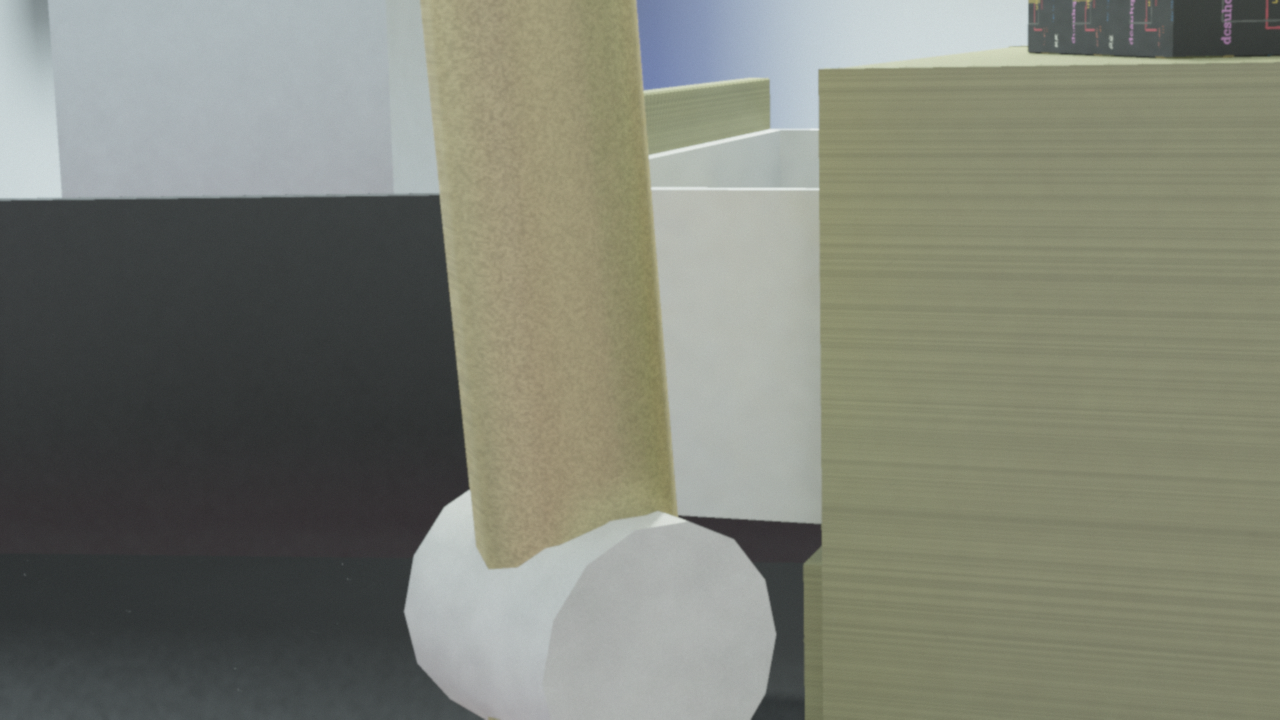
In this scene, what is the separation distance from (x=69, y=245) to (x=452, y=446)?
329 millimetres

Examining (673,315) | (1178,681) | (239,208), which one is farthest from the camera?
(239,208)

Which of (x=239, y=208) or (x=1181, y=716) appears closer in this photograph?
(x=1181, y=716)

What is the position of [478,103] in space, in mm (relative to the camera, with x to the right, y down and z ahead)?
(-47, -75, 587)

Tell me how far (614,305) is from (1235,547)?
0.752 ft

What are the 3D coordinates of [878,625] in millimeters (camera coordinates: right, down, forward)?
(84, 94, 713)

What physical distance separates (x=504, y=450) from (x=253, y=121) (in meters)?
2.857

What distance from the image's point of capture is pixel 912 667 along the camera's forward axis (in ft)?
2.334

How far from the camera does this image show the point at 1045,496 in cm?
68.6

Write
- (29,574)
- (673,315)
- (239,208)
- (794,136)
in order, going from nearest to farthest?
1. (673,315)
2. (794,136)
3. (29,574)
4. (239,208)

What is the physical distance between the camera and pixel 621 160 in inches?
23.51

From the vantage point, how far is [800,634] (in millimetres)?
1189

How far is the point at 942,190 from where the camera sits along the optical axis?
0.680 meters

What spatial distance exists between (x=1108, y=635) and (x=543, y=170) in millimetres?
259

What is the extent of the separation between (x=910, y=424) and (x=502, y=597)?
16.7 cm

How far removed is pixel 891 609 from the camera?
0.710 meters

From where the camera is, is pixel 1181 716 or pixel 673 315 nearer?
pixel 1181 716

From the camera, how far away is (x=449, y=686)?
0.658 metres

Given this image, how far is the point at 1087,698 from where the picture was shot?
0.693m

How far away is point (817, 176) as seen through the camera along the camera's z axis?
3.627ft

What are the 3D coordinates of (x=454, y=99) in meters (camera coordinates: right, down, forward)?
(-0.054, -0.076, 0.593)

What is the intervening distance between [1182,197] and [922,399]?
0.362 feet

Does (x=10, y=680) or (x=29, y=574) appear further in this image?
(x=29, y=574)
